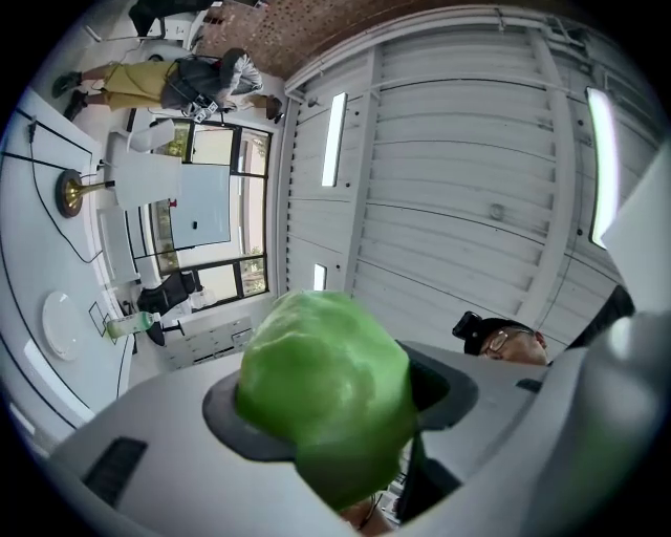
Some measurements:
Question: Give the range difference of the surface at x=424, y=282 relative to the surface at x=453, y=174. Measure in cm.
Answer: ~42 cm.

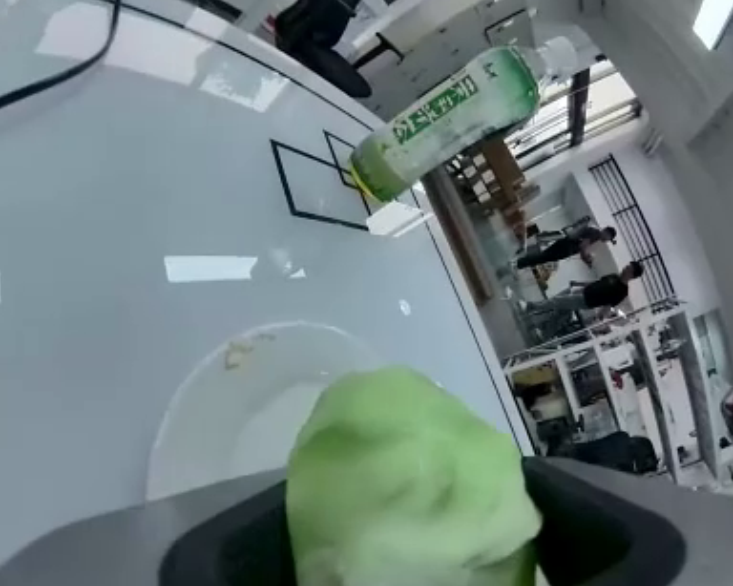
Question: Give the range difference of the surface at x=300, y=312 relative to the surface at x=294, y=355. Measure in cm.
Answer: ~2 cm.

